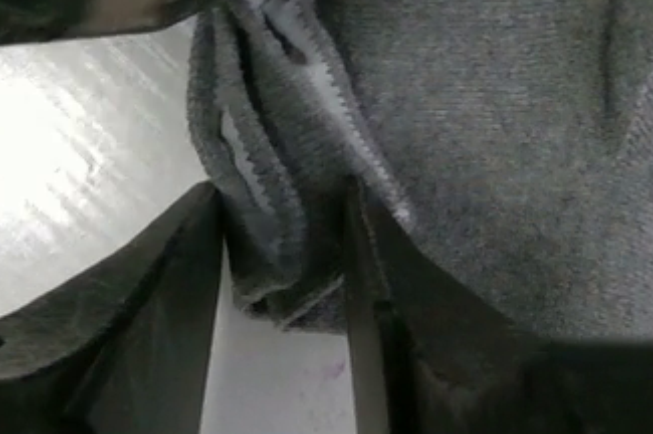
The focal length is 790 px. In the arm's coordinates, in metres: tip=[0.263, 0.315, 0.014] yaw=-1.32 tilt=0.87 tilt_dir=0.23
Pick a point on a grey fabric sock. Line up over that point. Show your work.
Grey fabric sock: pixel (625, 115)
Spot straight below the gripper: (281, 204)
Offset right in the picture ≈ 0.066 m
Offset up in the picture ≈ 0.016 m
Picture right, in the arm's axes = (cos(yaw), sin(yaw)) = (cos(-1.32), sin(-1.32)) = (0.248, -0.969)
Picture up, in the arm's axes = (-sin(yaw), cos(yaw)) = (0.969, 0.248)
Move = offset right · picture right + offset up · picture up = 0.066 · (0.248, -0.969) + 0.016 · (0.969, 0.248) = (0.032, -0.060) m
Target = tip + move = (0.263, 0.315) + (0.032, -0.060) = (0.295, 0.255) m
Length of the move = √(0.032² + (-0.060)²) = 0.068 m
Lined up already (within 0.02 m)? 0.068 ≥ 0.02, so no
